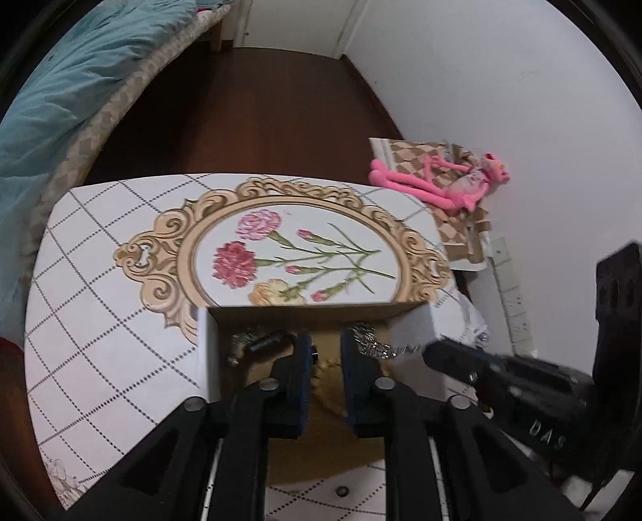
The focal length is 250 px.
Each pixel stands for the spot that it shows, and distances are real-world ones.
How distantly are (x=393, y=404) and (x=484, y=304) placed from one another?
86.6 centimetres

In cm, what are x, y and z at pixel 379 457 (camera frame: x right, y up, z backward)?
(4.1, -13.5, -13.9)

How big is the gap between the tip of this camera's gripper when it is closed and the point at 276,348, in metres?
0.092

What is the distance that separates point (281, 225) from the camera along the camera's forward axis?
257 millimetres

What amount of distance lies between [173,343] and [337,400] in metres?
0.155

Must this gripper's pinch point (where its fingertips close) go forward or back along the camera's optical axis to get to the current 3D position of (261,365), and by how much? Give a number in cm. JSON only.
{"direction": "forward", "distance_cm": 6.7}

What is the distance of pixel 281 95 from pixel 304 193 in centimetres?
119.8

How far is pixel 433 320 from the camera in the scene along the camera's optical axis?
0.185 meters

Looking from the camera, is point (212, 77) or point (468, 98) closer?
point (468, 98)

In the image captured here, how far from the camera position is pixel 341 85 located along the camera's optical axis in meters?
1.319

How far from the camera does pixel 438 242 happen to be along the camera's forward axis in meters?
0.325

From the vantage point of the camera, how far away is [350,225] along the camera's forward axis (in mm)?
285

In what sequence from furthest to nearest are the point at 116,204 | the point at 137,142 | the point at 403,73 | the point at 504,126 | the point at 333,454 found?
1. the point at 403,73
2. the point at 137,142
3. the point at 504,126
4. the point at 116,204
5. the point at 333,454

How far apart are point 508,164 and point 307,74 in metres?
1.404

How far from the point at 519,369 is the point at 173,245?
30.9 cm

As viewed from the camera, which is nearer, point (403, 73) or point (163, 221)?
point (163, 221)

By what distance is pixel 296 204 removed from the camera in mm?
274

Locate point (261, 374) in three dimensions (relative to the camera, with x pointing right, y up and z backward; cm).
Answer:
(-5.3, -8.8, -19.4)

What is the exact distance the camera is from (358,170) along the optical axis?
987 mm

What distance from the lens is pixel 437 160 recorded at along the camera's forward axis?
0.728 metres

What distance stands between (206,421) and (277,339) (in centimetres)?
12.0

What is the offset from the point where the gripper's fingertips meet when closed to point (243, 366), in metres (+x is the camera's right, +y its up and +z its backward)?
(-0.068, -0.045, -0.062)

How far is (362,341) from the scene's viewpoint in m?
0.227

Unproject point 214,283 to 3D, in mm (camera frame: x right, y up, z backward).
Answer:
(-101, -11, -213)

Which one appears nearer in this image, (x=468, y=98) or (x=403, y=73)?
(x=468, y=98)

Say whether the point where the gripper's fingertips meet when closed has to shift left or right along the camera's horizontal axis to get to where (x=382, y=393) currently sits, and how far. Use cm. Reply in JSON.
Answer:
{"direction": "right", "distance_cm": 2.0}

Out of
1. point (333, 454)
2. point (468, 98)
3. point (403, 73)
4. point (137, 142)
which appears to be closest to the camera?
point (333, 454)
